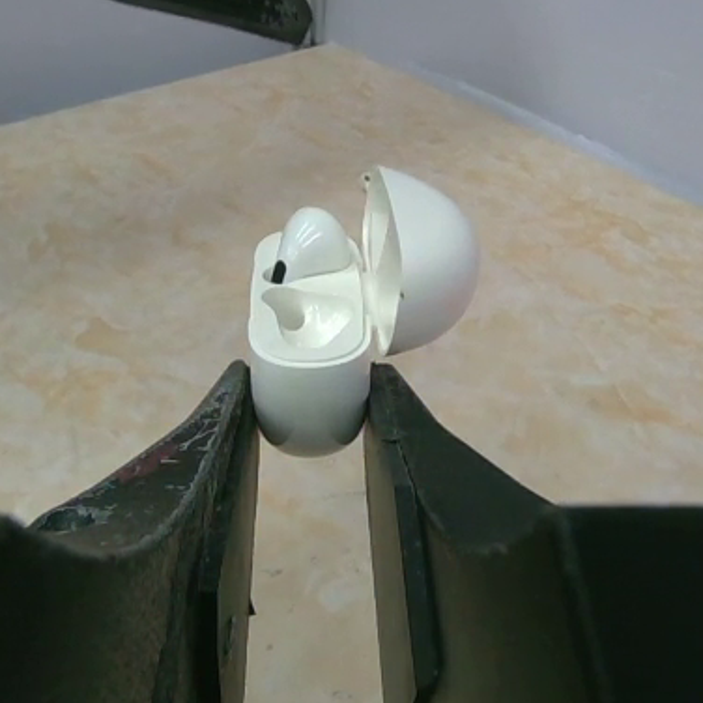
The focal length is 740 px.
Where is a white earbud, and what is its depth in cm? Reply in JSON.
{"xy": [313, 245], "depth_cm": 13.6}
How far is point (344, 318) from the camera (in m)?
0.12
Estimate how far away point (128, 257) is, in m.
0.51
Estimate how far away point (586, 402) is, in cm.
41.8
